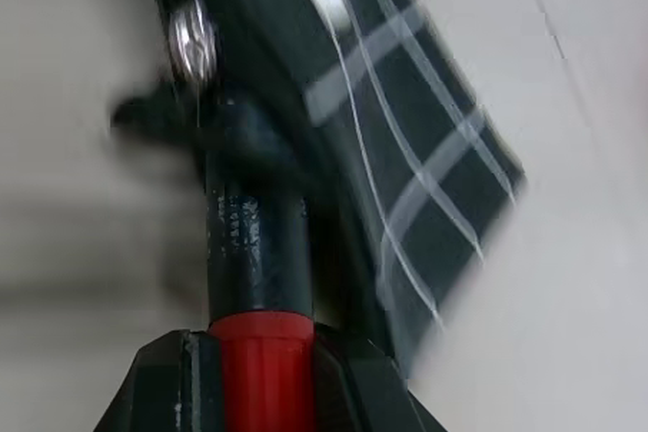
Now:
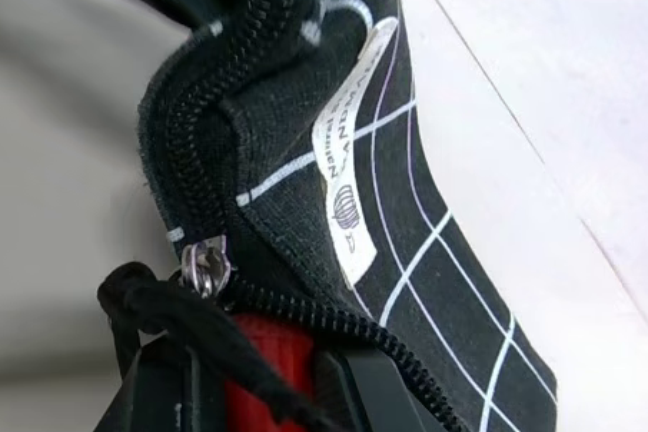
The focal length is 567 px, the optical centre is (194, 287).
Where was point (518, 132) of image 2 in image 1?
out of view
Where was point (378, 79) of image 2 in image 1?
out of view
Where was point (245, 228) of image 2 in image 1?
moved
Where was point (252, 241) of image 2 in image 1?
moved
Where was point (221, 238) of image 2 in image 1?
moved
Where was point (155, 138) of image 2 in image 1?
moved
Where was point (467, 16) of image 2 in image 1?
out of view
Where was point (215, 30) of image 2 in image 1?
moved
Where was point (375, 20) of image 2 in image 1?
out of view
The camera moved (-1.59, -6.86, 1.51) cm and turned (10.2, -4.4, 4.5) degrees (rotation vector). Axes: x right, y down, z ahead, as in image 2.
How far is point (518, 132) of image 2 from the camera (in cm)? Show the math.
In image 1: out of view, so can't triangulate
Estimated depth ~ 26.5 cm
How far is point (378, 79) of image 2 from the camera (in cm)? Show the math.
In image 1: out of view, so can't triangulate
Estimated depth ~ 12.7 cm
